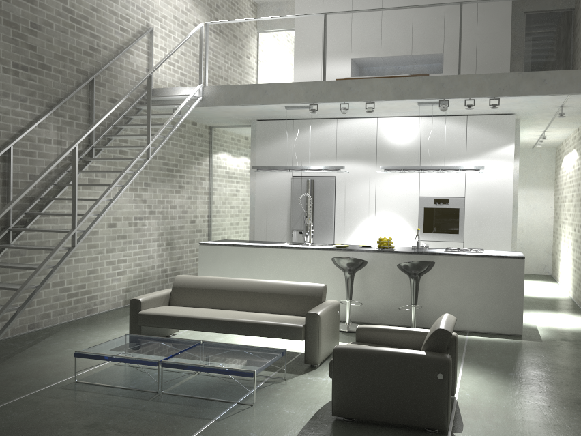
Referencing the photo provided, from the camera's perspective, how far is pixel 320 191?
10056mm

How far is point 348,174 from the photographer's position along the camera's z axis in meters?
9.95

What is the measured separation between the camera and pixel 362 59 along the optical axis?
1215 centimetres

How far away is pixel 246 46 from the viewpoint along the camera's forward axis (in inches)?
512

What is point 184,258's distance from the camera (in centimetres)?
1061

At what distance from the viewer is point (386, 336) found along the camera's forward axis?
503 cm

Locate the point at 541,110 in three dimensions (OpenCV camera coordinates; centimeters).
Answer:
(369, -157, 885)

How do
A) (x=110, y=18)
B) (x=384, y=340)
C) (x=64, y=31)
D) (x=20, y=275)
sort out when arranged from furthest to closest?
(x=110, y=18)
(x=64, y=31)
(x=20, y=275)
(x=384, y=340)

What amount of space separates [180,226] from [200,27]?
335cm

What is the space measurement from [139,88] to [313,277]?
12.8 ft

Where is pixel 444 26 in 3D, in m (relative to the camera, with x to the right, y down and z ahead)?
(2.92, -3.63, 11.48)

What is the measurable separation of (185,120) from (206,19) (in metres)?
2.11

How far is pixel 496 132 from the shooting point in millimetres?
9202

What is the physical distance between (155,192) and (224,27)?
4137 mm

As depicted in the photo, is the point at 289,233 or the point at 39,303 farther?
the point at 289,233

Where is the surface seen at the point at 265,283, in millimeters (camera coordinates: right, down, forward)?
(-273, 719, 6644)

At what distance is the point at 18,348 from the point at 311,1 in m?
8.91

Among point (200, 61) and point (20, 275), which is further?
point (200, 61)

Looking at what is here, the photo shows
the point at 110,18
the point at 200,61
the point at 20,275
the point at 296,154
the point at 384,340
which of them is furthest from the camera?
the point at 296,154

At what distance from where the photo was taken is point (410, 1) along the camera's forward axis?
459 inches

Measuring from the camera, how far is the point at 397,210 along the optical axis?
9701 millimetres

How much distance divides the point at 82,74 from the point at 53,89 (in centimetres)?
61
